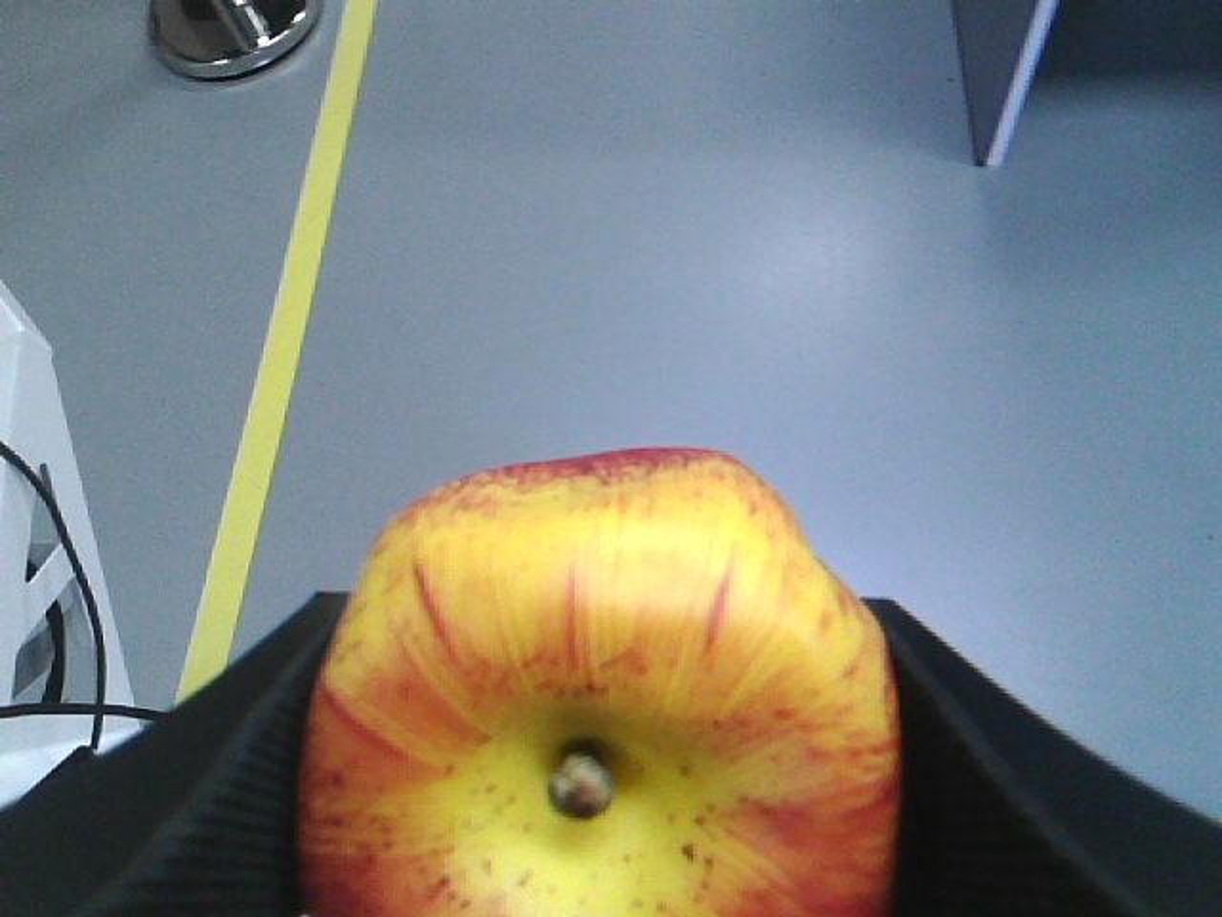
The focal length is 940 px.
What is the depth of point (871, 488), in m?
1.209
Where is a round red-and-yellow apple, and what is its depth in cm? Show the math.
Pixel: (604, 696)
Endpoints: (317, 682), (892, 682)
Apparent size = 892 − 317 = 575 px
Real size ≈ 5.9 cm
Depth = focal length × real size ÷ apparent size = 940 × 5.9 ÷ 575 = 9.6 cm
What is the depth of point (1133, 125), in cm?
138.6
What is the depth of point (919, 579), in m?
1.155
